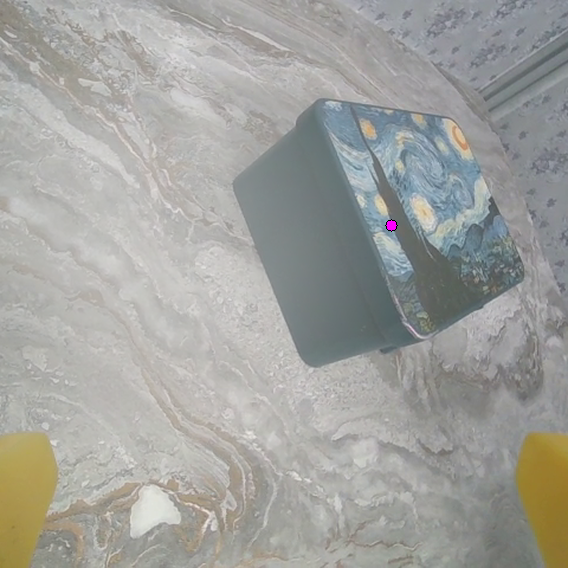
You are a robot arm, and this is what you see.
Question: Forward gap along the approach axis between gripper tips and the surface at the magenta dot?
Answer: 15.2 cm

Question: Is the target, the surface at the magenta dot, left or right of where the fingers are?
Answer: Right

